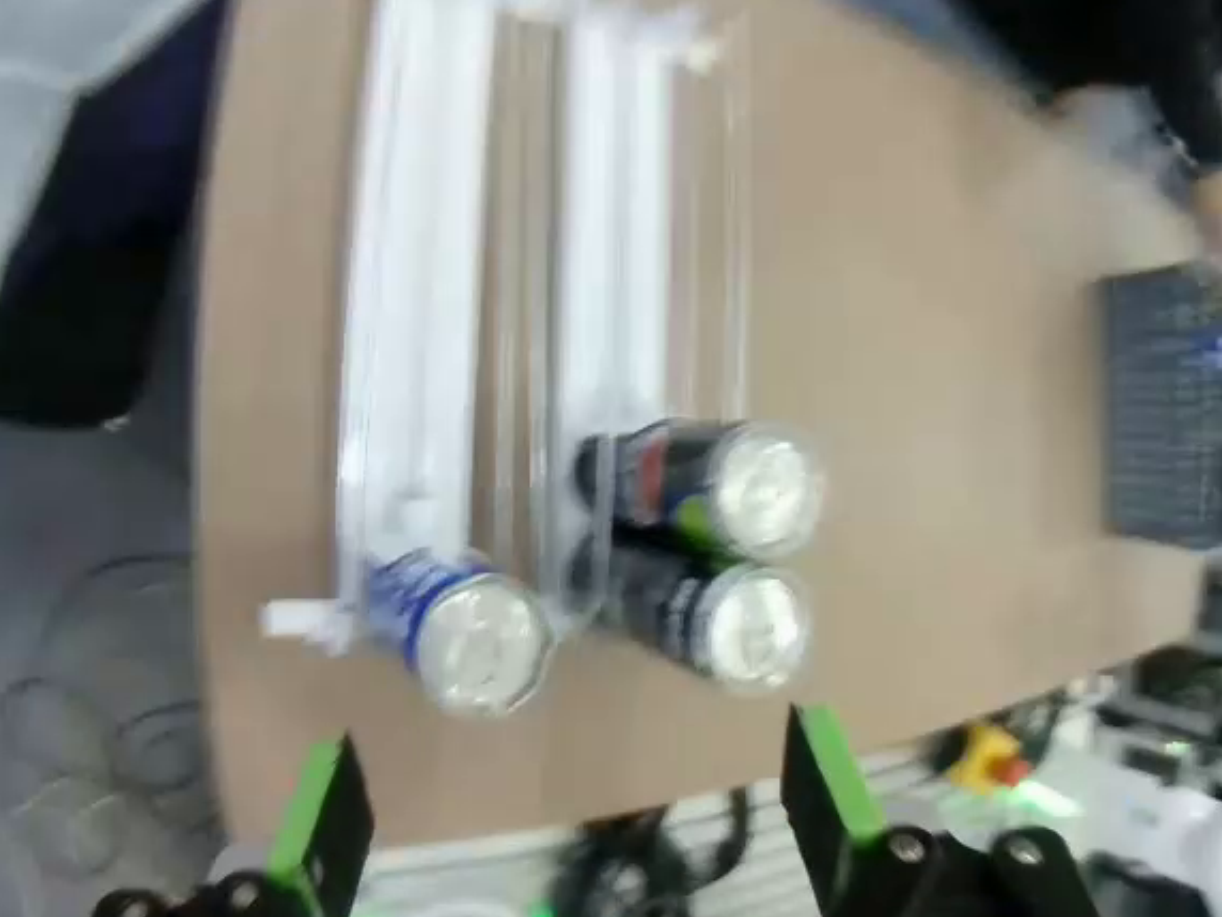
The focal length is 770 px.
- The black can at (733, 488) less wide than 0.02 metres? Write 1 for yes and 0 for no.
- 0
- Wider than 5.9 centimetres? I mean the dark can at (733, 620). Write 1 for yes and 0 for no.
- 0
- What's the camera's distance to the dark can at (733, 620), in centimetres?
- 30.6 centimetres from the camera.
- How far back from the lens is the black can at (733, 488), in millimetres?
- 299 millimetres from the camera.
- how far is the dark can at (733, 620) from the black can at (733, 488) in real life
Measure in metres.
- Around 0.054 metres, point to point.
